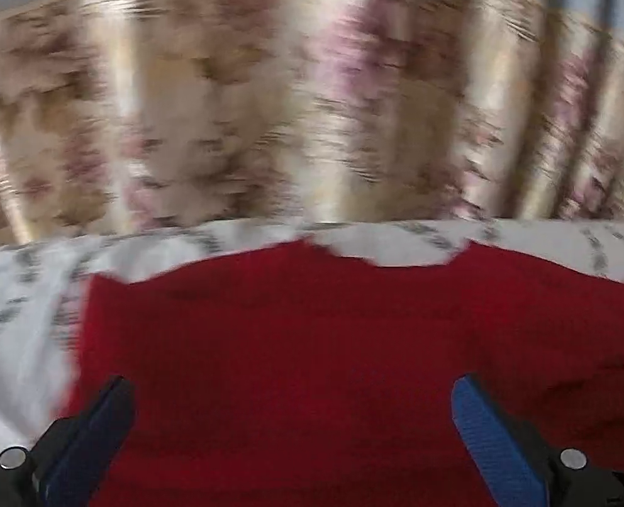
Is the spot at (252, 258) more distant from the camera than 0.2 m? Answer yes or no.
yes
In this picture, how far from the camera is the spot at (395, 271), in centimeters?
29.6 cm
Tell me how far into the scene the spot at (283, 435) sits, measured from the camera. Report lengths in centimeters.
17.9 cm
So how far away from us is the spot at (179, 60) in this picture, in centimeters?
35.0 cm
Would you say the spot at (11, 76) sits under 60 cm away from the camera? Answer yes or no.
yes
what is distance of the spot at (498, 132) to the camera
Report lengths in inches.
16.4 in
